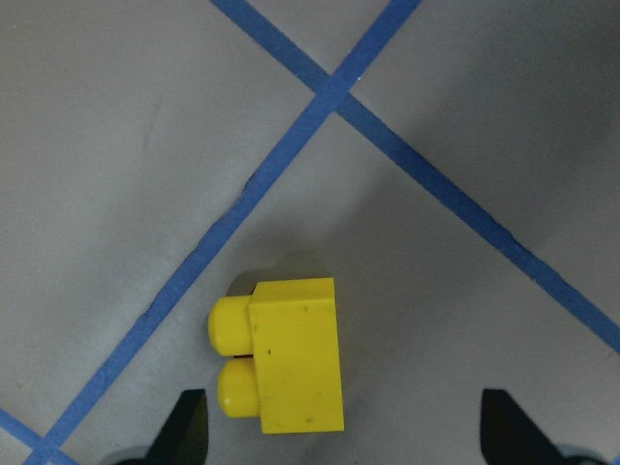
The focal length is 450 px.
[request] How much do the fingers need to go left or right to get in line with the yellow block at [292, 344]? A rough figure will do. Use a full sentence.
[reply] For the fingers to line up with the yellow block at [292, 344], the hand should shift 2 centimeters left.
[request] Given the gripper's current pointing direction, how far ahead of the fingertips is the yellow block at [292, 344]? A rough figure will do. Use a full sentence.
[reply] The approach-axis offset between the TCP and the yellow block at [292, 344] is 3 centimeters.
